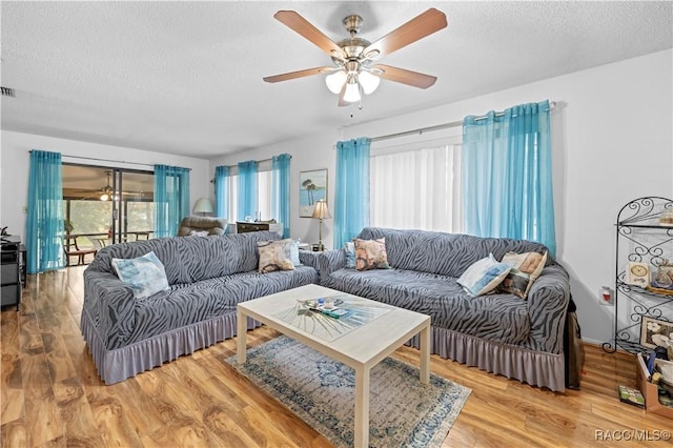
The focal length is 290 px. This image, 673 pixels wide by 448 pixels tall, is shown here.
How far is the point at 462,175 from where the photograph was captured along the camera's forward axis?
10.5ft

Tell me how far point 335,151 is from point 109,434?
3789 millimetres

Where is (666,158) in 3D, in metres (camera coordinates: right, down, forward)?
(2.53, -0.50, 2.22)

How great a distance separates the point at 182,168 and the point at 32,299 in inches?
145

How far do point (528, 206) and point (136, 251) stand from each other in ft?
11.9

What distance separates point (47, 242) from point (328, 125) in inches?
200

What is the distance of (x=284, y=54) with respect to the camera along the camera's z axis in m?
2.24

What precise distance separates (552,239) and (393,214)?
171cm

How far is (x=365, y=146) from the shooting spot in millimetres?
3947

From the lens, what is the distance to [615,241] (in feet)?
7.93

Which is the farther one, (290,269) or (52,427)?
(290,269)

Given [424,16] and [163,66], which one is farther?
[163,66]

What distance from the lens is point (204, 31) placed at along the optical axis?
196 centimetres

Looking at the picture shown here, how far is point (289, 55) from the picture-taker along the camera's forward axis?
7.40 feet

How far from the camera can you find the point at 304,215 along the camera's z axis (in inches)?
192

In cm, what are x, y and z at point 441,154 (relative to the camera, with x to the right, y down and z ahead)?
(122, -82, 338)

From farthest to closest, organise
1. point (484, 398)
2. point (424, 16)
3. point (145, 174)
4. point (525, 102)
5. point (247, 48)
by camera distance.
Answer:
1. point (145, 174)
2. point (525, 102)
3. point (247, 48)
4. point (484, 398)
5. point (424, 16)

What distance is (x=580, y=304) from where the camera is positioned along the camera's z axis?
2.56 meters

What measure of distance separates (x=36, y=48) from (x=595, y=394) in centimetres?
455

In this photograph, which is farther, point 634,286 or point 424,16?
point 634,286

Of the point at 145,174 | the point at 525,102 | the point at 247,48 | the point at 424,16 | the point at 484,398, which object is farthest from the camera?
the point at 145,174

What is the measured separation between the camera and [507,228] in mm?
2844

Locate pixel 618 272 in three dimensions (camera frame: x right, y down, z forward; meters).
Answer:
(2.33, 0.40, 2.39)
